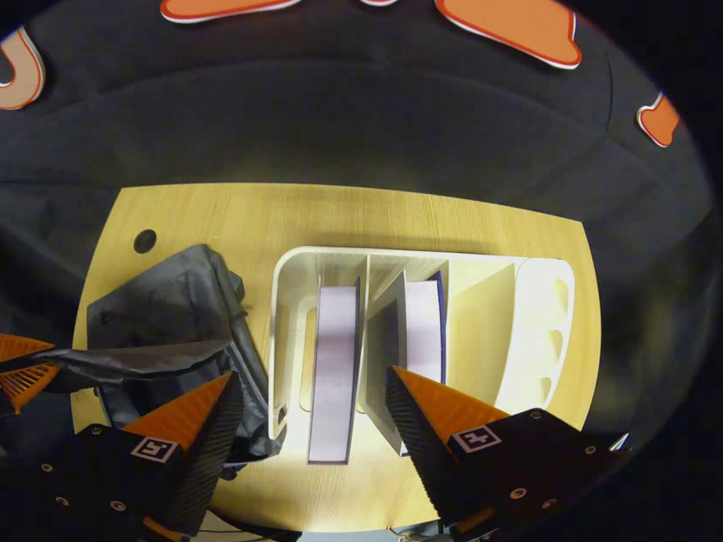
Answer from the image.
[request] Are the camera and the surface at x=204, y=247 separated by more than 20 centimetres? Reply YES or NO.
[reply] YES.
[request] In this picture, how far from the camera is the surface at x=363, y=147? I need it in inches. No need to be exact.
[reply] 15
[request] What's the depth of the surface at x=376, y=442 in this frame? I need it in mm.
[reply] 366
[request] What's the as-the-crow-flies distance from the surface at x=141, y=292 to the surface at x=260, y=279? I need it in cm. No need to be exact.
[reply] 21
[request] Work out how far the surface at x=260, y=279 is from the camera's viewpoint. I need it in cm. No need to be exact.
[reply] 44
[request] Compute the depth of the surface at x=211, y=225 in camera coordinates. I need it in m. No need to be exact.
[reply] 0.46
